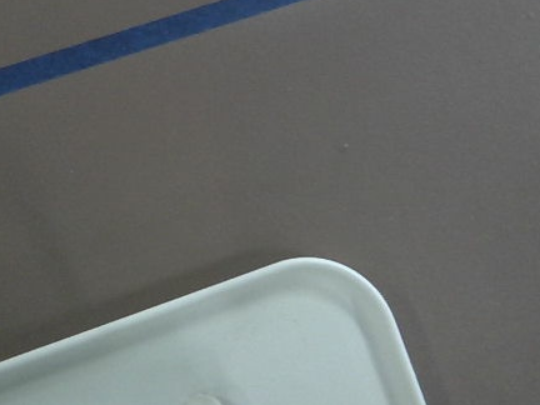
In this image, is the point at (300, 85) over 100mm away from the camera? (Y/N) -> Y
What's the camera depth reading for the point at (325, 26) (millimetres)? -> Approximately 216mm
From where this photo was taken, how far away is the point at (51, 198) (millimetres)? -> Approximately 196mm
